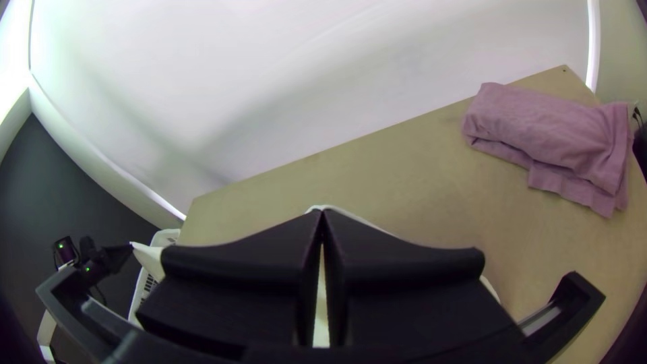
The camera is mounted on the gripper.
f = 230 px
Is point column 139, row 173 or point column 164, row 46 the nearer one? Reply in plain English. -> Closer: point column 164, row 46
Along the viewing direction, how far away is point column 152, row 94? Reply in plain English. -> 20.4 in or so.
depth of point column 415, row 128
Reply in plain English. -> Approximately 15.7 in.
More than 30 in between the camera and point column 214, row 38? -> No
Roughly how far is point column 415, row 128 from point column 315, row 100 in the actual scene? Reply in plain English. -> Straight line: 9.0 in.
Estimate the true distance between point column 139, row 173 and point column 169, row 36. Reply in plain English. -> 30.6 in or so.
